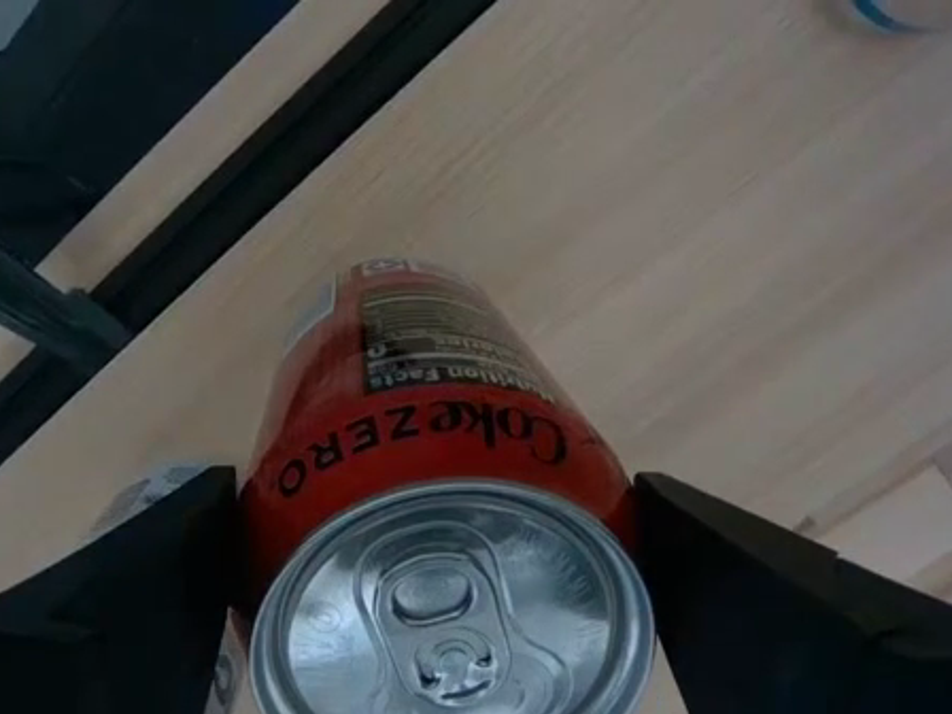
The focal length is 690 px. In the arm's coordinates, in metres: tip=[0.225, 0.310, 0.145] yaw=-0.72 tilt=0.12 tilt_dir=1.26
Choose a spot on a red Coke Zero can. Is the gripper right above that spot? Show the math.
Red Coke Zero can: at (436, 555)
Going straight down, the gripper lands at: (452, 509)
Gap right in the picture: about -0.003 m
Gap up in the picture: about 0.005 m, after correcting for the viewing angle (in raw pixels, the point is below the landing spot)
Picture right, in the arm's axes = (cos(yaw), sin(yaw)) = (cos(-0.72), sin(-0.72)) = (0.752, -0.659)
Picture up, in the arm's axes = (-sin(yaw), cos(yaw)) = (0.659, 0.752)
Move = gap right * picture right + gap up * picture up = -0.003 * (0.752, -0.659) + 0.005 * (0.659, 0.752) = (0.001, 0.006) m
New position = tip + move = (0.225, 0.310) + (0.001, 0.006) = (0.226, 0.316) m
Distance to move = sqrt(0.001^2 + 0.006^2) = 0.006 m
Lined up (within 0.02 m)? 0.006 < 0.02, so yes
